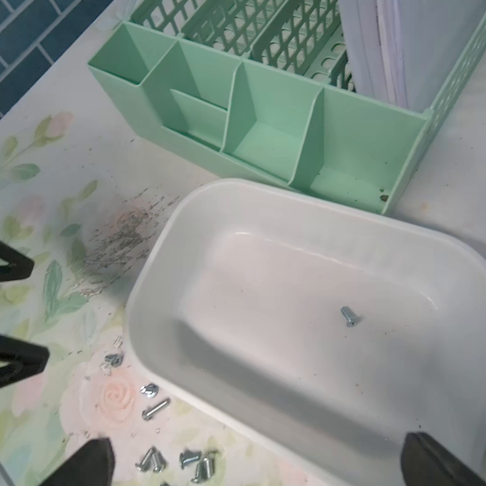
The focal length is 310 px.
the mint-green organiser at pixel [222, 72] side relative to gripper (left/right):
Left
the screw at pixel [149, 412] L/R of the jaws:
Left
jaw tips to the screw at pixel [149, 412] forward along the gripper's pointing direction:
13 cm
jaw tips to the mint-green organiser at pixel [222, 72] forward along the gripper's pointing direction:
28 cm
